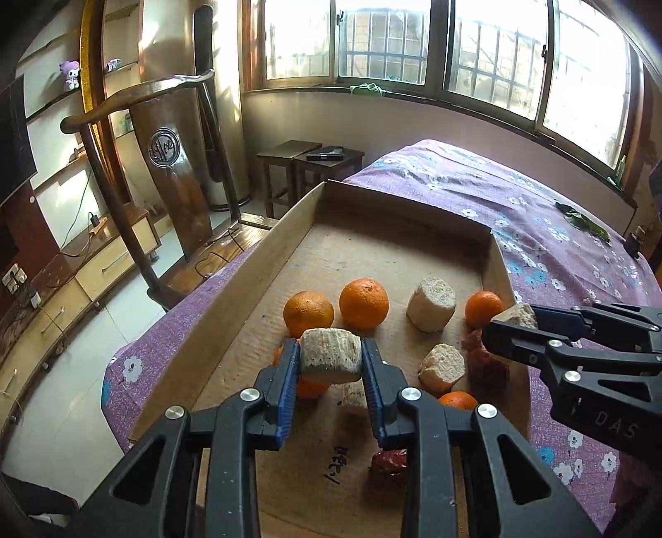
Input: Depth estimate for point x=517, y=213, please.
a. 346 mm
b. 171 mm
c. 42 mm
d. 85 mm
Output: a. 346 mm
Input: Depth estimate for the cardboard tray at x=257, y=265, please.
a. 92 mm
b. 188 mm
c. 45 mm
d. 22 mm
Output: b. 188 mm
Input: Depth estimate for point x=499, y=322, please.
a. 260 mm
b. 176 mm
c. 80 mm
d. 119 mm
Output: d. 119 mm
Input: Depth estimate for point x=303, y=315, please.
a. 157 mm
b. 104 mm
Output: a. 157 mm
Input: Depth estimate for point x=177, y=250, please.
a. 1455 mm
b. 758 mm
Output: a. 1455 mm
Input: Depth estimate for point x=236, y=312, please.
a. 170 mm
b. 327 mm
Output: a. 170 mm
